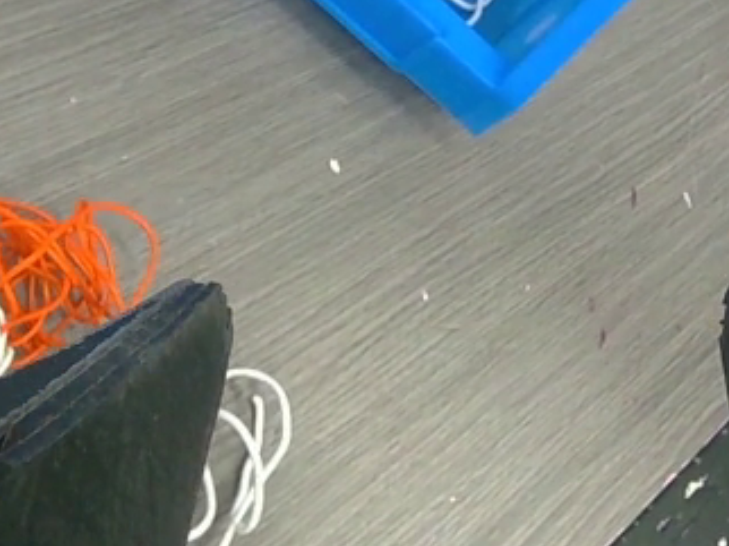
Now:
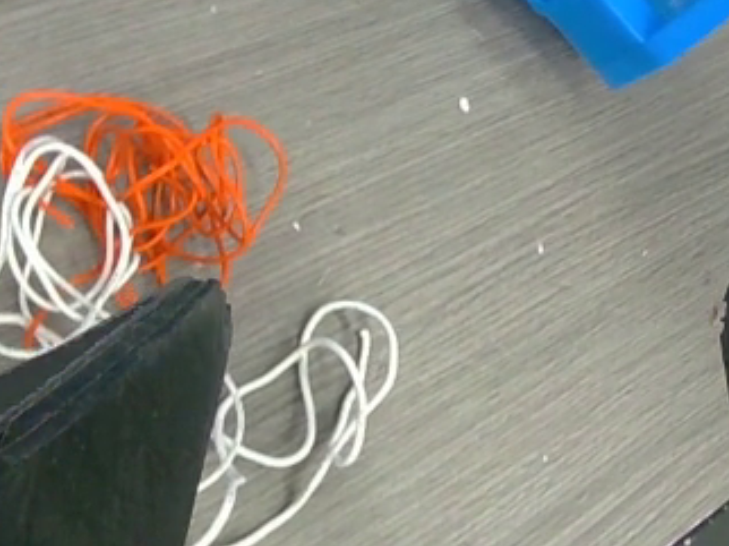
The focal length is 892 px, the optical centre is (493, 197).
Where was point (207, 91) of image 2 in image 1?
[73, 181]
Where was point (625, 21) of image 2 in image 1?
[476, 70]
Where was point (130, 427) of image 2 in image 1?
on the gripper
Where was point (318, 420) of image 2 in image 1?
[218, 492]
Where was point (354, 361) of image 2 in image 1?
[248, 429]
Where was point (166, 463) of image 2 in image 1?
on the gripper
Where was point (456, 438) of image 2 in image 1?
[360, 491]
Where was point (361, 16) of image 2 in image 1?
[223, 93]
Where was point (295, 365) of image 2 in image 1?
hidden
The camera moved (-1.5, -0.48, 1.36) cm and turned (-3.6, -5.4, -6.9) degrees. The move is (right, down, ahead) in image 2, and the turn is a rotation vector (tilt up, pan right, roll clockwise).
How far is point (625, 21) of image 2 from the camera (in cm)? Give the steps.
In image 1: (476, 70)
Lens distortion: small
Corrected for the turn = (476, 70) rotated by (3.6, 5.4, 6.9) degrees = (579, 16)
Parallax in x = 579 - 625 = -46 px
Pixels from centre = 579 - 493 = 86 px
Depth = (focal length * move right - pixels from centre * move ahead) / parallax = (892 * (-1.5) - 86 * 1.36) / (-46) = (-1338 - 116.96) / (-46) = -1454.96 / (-46) = 31.6 cm
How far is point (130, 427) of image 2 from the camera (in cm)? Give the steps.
In image 1: it moves with the camera, so can't triangulate
Estimated depth ≈ 10.8 cm
